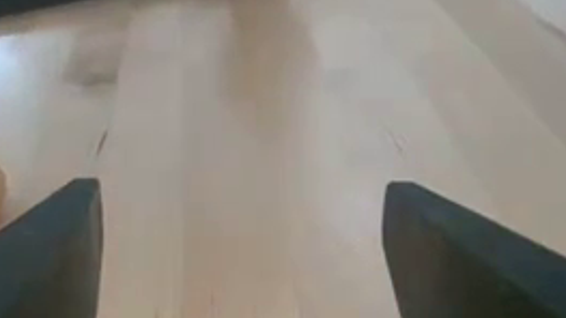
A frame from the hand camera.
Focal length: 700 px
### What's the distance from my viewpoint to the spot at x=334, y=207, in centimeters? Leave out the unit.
34.0

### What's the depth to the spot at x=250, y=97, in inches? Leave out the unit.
17.3

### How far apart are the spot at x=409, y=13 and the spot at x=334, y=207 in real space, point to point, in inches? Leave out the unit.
8.7

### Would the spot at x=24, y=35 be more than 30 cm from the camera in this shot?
yes

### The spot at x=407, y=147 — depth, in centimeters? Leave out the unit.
37.2

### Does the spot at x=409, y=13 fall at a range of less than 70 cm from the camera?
yes

